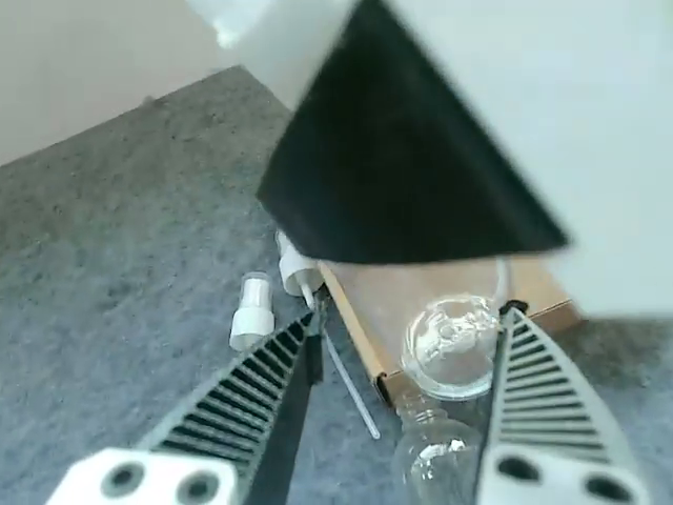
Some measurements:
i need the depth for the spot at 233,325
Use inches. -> 9.7
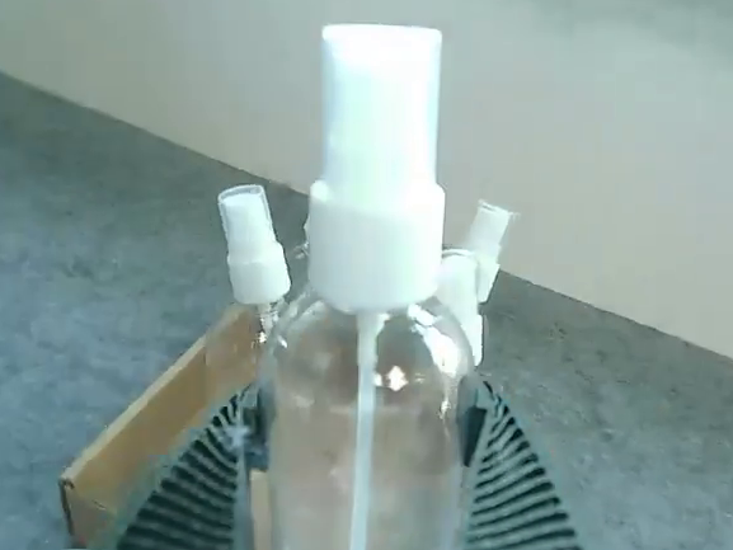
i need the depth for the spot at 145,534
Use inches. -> 3.2
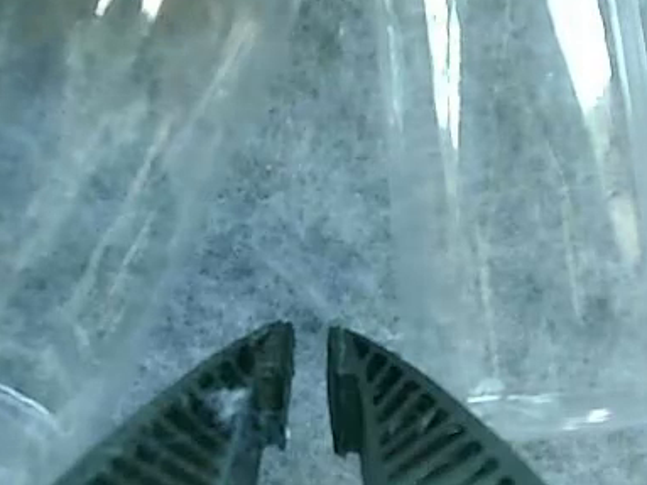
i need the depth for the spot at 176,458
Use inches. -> 3.8
